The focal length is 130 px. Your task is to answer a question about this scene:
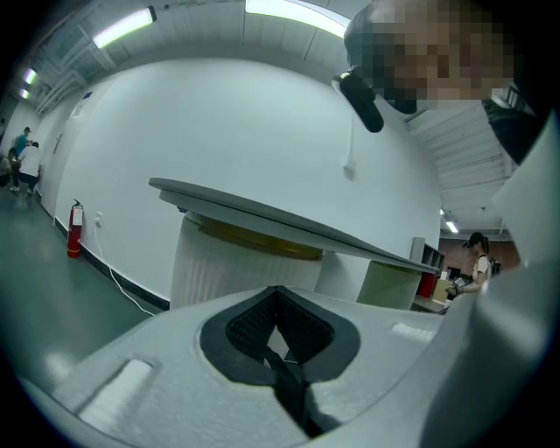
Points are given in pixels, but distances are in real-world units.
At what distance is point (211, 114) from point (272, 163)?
0.597 m

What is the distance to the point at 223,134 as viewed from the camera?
2.418 feet

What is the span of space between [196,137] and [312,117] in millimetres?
872

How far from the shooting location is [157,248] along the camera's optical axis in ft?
2.108

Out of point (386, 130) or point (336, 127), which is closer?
point (336, 127)

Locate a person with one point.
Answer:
(479, 254)

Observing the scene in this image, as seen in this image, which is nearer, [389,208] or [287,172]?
[287,172]

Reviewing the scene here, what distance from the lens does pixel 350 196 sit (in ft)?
2.947

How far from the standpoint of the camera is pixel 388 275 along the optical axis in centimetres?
46.5

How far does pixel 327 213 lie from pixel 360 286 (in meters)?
0.618

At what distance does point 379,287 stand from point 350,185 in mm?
718

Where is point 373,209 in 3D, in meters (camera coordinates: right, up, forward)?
(0.772, 0.107, 0.944)

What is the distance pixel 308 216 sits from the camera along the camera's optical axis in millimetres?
829

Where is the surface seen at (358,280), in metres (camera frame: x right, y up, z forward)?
(0.594, -0.433, 0.854)

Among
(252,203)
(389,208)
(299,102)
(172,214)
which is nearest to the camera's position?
(252,203)

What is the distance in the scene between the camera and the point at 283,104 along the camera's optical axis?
0.823 metres

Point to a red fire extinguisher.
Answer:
(74,238)

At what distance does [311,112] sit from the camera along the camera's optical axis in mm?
865

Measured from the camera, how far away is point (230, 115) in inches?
29.42
